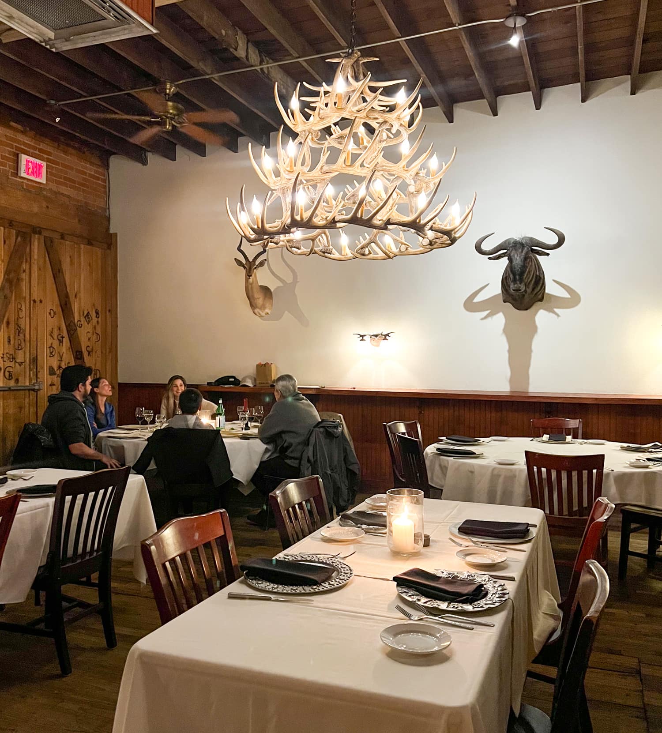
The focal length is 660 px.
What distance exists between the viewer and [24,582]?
9.86 feet

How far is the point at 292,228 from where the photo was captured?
378 centimetres

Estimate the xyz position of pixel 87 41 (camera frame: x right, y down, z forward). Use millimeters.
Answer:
(-844, -1125, 2273)

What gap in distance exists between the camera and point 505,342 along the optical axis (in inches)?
269

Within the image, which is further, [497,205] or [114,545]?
[497,205]

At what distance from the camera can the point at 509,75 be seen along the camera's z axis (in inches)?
256

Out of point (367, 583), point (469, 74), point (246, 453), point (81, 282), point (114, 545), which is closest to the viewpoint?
point (367, 583)

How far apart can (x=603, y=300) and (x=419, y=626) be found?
563 cm

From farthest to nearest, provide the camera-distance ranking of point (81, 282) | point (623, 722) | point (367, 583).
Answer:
point (81, 282), point (623, 722), point (367, 583)

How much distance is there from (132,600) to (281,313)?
4340 mm

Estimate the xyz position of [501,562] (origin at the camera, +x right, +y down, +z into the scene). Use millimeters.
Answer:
(553, 635, 2129)

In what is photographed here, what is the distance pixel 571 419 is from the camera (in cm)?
617

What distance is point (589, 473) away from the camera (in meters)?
3.73

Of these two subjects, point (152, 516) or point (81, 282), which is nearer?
point (152, 516)

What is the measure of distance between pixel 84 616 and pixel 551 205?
5.65 m

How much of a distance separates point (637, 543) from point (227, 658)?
15.4ft

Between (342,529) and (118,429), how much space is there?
4.31 meters

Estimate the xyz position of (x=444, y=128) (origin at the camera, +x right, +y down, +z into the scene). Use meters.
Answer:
(1.22, -2.58, 7.11)

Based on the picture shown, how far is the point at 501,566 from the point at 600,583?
59 cm

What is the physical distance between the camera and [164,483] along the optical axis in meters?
5.19

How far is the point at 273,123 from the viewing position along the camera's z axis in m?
7.17

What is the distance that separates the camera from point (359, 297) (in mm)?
7434

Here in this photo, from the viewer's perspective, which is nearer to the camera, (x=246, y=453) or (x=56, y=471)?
(x=56, y=471)
